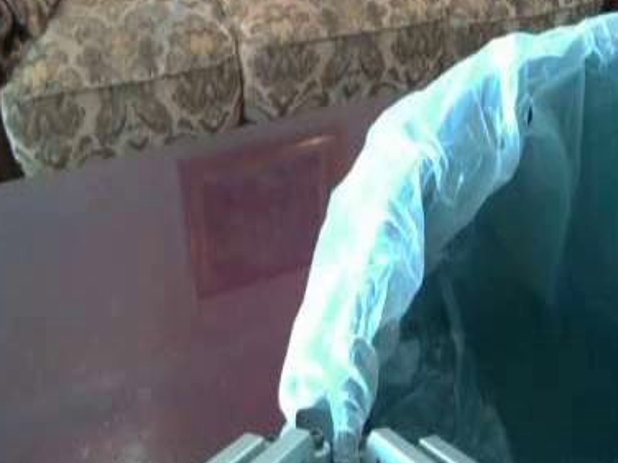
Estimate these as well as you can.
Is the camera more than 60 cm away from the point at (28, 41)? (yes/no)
Yes.

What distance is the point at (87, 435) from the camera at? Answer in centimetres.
The depth is 53.0 cm.

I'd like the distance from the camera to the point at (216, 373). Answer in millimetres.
The point at (216, 373) sits about 579 mm away.

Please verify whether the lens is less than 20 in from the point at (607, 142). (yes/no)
Yes.

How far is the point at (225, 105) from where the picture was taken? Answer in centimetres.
Maybe 124.8 cm.

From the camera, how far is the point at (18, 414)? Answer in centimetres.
54.5 cm from the camera.

